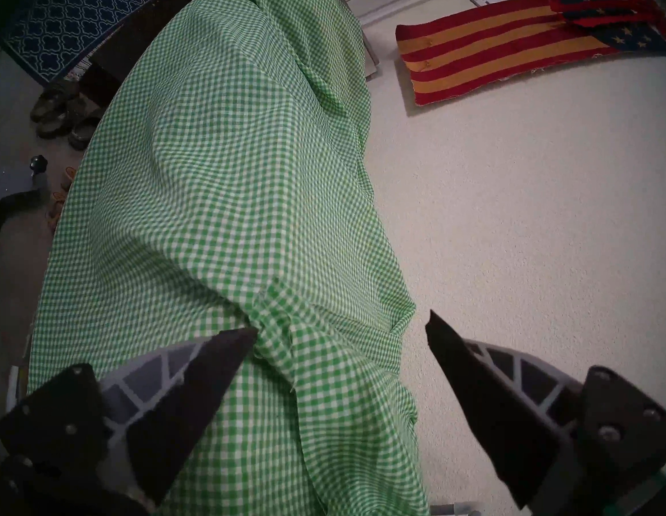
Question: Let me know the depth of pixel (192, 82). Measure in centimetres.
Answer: roughly 22.4 centimetres

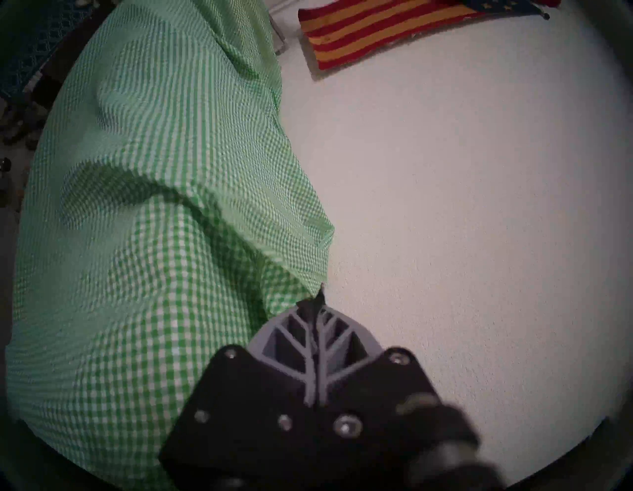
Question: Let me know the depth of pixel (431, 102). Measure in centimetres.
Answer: roughly 46.3 centimetres

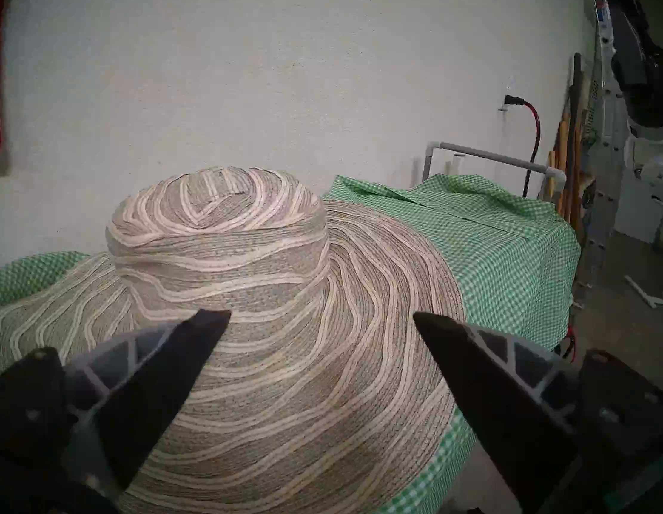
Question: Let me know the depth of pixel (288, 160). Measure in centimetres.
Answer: roughly 45.0 centimetres

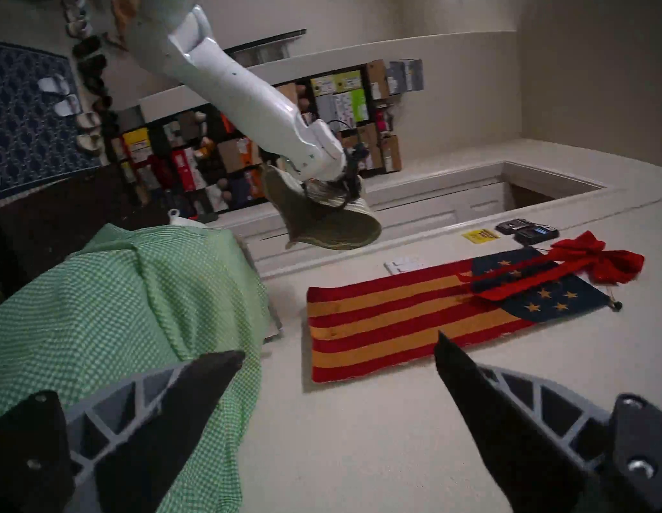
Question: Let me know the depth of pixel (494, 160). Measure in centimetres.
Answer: roughly 203.0 centimetres

